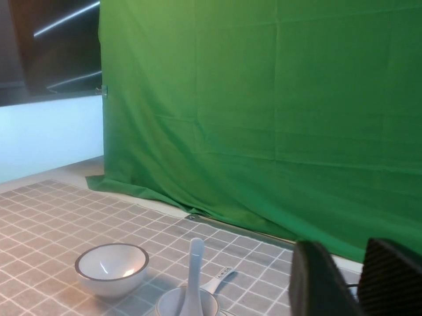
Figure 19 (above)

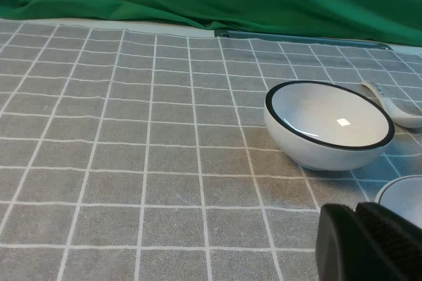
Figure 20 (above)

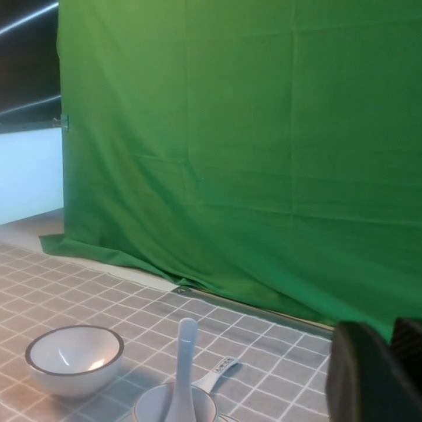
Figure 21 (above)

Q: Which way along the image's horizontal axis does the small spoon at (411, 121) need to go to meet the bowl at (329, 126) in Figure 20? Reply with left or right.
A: Left
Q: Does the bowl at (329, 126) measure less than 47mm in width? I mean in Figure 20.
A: No
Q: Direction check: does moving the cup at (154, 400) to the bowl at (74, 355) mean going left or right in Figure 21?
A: Left
